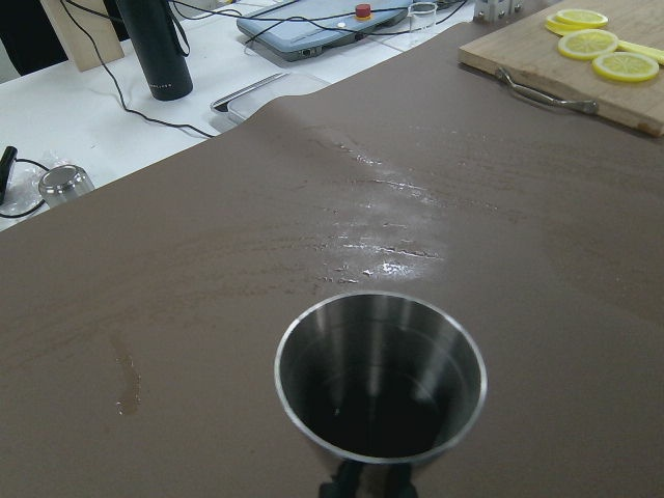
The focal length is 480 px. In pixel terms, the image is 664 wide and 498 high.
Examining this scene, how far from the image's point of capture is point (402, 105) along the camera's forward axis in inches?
20.09

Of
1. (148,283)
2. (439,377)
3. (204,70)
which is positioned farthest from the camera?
(204,70)

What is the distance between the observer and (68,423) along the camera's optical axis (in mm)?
287

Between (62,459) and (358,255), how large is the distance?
0.23 metres

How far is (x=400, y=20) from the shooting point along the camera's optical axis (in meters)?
0.91

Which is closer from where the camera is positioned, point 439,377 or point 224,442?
point 439,377

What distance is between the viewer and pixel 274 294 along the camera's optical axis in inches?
13.48

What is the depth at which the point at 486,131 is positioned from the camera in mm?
460

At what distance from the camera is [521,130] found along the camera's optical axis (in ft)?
1.49

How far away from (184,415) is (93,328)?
0.345 ft

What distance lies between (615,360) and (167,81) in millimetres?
748

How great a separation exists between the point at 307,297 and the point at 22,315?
0.691 feet

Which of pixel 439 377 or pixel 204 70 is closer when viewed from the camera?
pixel 439 377

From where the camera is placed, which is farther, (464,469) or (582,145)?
(582,145)

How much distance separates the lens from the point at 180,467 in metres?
0.26

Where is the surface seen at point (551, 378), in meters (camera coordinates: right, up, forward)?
(0.125, -0.072, 0.276)

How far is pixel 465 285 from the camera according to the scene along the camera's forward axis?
13.00 inches

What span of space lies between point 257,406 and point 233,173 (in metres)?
0.24

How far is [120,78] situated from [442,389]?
92.0 cm

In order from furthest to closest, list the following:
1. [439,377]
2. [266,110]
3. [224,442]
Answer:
[266,110] → [224,442] → [439,377]

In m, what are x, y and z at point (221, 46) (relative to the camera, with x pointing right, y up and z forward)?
(-0.218, 0.403, 0.945)

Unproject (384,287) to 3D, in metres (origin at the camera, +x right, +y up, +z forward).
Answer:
(0.036, -0.025, 0.336)

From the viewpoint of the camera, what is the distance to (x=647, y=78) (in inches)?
17.96
